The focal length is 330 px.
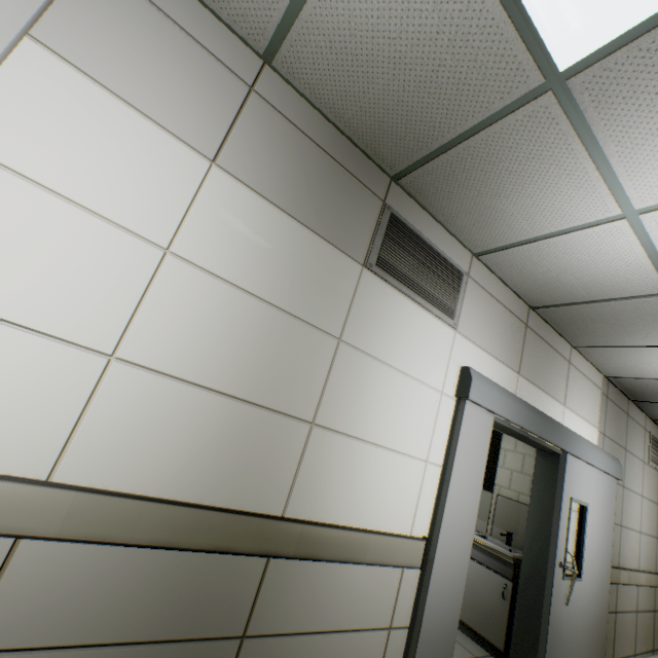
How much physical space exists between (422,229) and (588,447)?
309cm

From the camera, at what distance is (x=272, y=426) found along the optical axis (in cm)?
167

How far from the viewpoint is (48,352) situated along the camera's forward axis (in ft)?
3.95

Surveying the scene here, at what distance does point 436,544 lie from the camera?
2182 mm

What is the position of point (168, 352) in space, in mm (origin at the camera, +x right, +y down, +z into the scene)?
(-697, 100, 1426)

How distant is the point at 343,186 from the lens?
2025mm

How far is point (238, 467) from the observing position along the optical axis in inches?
61.6

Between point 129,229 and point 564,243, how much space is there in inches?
104

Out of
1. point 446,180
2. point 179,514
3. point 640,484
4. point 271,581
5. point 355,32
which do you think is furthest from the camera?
point 640,484

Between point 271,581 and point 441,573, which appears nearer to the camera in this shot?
point 271,581

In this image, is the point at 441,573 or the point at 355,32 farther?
the point at 441,573

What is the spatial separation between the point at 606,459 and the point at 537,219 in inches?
129

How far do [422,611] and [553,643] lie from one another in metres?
1.96

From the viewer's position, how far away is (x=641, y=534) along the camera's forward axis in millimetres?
4668

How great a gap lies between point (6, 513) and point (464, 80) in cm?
249

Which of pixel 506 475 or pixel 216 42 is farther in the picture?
pixel 506 475

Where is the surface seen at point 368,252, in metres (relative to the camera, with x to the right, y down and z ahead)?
(0.25, -0.49, 2.11)

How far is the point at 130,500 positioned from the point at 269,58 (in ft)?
7.19

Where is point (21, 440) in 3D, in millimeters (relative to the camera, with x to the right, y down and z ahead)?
(-1076, 390, 1149)

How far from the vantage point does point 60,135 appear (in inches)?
49.7

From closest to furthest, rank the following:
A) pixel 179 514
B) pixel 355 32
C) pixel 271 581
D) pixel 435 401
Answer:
pixel 179 514 < pixel 355 32 < pixel 271 581 < pixel 435 401

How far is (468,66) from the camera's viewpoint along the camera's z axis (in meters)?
1.48

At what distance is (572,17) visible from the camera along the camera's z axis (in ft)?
4.02
